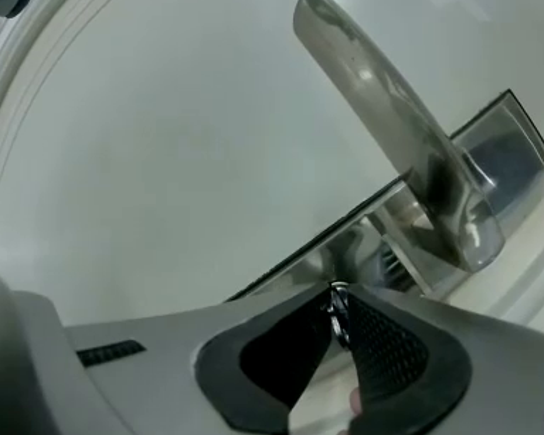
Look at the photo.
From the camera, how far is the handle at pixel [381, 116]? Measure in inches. 2.4 in
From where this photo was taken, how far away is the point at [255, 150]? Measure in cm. 14.3 cm
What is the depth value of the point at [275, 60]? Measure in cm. 13.5 cm
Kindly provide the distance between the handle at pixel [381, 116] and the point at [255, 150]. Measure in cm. 9.6 cm
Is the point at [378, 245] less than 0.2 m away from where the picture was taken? Yes
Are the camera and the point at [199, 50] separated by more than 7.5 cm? Yes
